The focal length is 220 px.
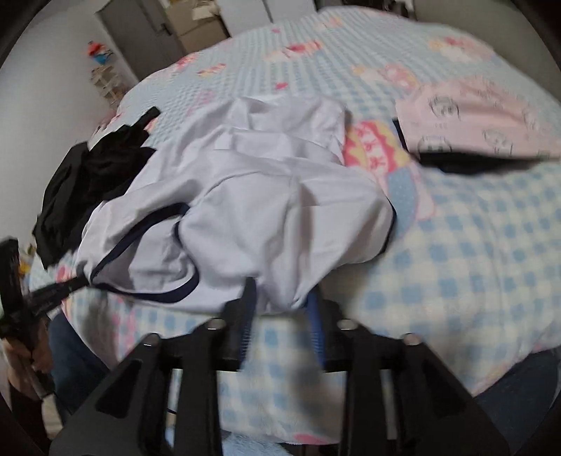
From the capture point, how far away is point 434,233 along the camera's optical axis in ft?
0.49

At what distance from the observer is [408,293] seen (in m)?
0.14

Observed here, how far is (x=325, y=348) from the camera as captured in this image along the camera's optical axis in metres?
0.07

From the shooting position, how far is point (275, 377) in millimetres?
141

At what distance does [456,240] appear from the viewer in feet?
0.45

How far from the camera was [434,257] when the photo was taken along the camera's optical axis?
142 mm

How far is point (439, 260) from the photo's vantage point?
139 millimetres

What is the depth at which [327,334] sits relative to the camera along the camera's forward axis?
0.08m

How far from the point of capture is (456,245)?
0.449ft

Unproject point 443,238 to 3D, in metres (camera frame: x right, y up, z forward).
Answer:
(0.140, -0.008, 0.144)
